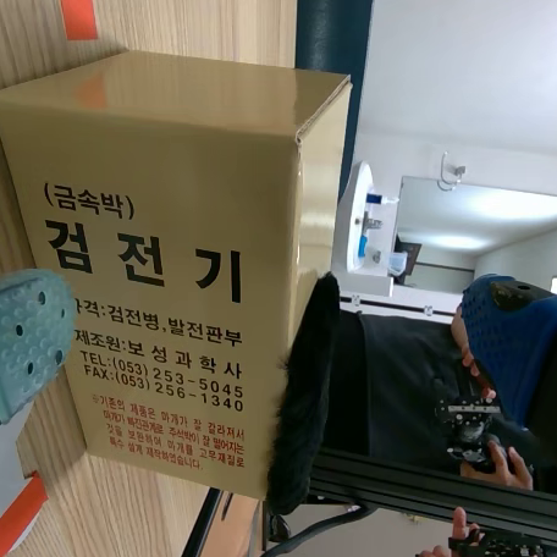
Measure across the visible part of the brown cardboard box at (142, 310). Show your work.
Real size ≈ 18.9 cm
Opposite edges: (125, 461), (173, 56)
Size in the image = √((173 - 125)² + (461 - 56)²) = 408 px
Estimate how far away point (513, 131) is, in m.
2.545
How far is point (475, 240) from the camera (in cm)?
342.4
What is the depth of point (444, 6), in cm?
165.7
